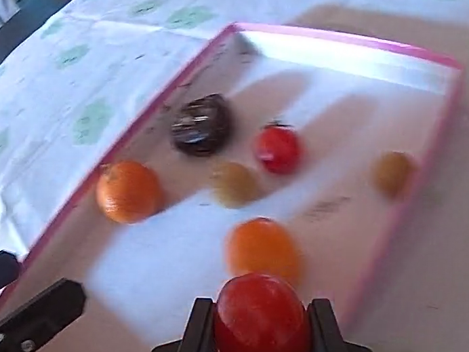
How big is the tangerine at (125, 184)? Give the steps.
True size ≈ 3.8 cm
Edges: (118, 162), (138, 221)
Size in the image = sqrt((138 - 118)^2 + (221 - 162)^2) = 62 px
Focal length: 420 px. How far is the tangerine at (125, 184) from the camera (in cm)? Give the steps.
Distance = focal length * true size / size in the image = 420 * 3.8 / 62 = 25.7 cm
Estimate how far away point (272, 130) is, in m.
0.239
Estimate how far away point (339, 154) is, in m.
0.246
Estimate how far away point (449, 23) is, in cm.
28.9
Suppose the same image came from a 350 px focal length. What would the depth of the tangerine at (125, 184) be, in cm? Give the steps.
Distance = focal length * true size / size in the image = 350 * 3.8 / 62 = 21.5 cm
